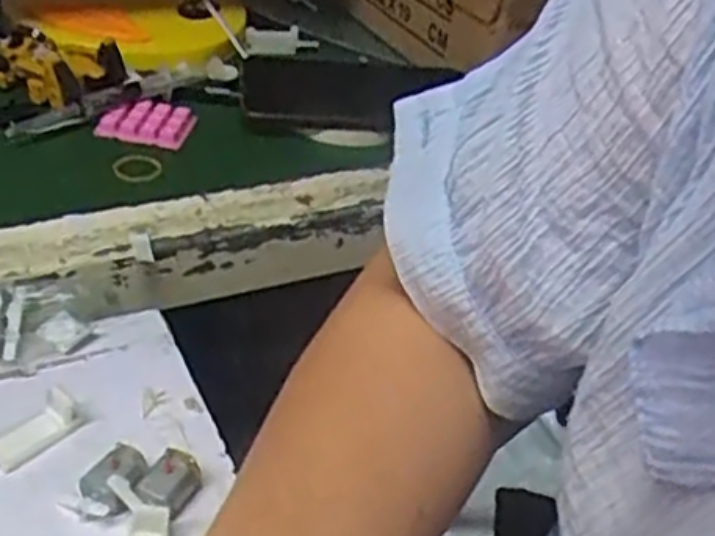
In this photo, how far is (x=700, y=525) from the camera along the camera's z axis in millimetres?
265

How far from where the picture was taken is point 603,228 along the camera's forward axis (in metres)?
0.307

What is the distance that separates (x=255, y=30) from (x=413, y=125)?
441 millimetres

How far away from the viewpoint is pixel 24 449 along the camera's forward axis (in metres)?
0.416

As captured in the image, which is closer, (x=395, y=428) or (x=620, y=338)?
(x=620, y=338)

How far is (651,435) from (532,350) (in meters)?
0.068

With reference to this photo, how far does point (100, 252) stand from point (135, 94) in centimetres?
18.7

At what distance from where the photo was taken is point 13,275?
19.40 inches

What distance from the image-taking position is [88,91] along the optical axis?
0.647 meters

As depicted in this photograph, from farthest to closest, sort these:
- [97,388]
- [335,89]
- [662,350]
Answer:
[335,89] → [97,388] → [662,350]

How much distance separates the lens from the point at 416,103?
1.232 feet

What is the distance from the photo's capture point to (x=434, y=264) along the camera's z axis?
34.5 centimetres

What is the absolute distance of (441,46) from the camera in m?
0.743

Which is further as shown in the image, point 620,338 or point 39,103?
point 39,103

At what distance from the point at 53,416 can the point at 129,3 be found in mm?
489

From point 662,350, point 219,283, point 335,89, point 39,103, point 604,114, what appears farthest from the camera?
point 335,89

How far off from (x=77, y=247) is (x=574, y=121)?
1.021 ft

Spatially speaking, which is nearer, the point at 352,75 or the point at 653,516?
the point at 653,516

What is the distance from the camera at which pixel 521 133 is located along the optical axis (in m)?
0.315

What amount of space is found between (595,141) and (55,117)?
440 mm

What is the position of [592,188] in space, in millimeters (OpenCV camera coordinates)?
(73, -25, 302)

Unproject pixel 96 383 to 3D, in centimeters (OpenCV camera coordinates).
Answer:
(-12.6, 5.6, 45.7)

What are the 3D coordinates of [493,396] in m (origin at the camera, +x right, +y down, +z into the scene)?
(0.049, 0.047, 0.352)
